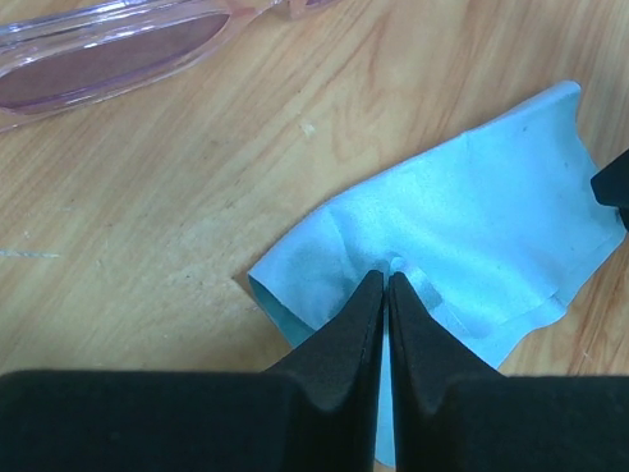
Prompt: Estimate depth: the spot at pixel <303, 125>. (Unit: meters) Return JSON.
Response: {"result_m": 0.16}

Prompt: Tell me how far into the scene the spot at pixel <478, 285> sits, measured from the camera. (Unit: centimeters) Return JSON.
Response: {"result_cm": 17}

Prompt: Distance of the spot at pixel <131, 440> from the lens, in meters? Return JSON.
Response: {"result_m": 0.03}

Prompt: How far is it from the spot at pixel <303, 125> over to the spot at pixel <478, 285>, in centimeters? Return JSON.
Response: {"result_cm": 7}

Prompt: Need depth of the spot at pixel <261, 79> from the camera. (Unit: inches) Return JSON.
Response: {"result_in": 6}

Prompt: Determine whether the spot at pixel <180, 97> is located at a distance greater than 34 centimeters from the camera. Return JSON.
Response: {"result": false}

